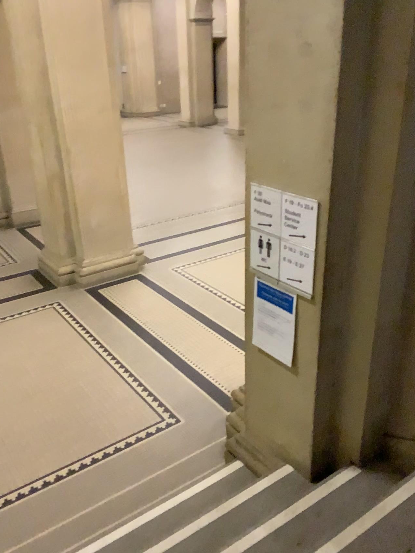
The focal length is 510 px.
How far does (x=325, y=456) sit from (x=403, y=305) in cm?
94

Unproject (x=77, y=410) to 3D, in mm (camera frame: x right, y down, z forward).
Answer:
(-961, 987, 3779)

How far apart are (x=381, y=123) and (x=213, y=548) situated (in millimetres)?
1912

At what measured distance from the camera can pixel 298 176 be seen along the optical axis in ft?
7.12

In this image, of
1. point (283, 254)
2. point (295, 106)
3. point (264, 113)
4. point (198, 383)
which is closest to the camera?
point (295, 106)

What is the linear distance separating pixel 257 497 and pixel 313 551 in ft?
1.98

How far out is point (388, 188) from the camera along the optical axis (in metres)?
2.04

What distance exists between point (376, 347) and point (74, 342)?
3.07 metres

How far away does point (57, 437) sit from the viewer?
352 cm

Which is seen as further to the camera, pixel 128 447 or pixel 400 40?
pixel 128 447

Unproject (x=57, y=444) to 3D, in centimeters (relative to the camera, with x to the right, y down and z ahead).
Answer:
(-101, 113, 346)

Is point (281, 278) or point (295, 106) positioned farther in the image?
point (281, 278)

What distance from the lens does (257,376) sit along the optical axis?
282 centimetres

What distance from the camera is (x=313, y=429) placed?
8.53ft

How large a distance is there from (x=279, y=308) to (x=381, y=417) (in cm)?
74

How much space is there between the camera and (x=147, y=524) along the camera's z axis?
8.75ft

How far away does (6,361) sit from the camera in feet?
14.4

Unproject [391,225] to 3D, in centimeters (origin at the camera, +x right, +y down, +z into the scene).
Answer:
(75, -21, 210)

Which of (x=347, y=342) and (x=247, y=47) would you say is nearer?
(x=247, y=47)

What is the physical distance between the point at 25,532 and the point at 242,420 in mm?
1349

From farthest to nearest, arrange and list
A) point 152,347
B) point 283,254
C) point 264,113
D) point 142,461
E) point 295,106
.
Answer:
point 152,347
point 142,461
point 283,254
point 264,113
point 295,106

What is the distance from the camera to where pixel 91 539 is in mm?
2647

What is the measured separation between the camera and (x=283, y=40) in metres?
2.04
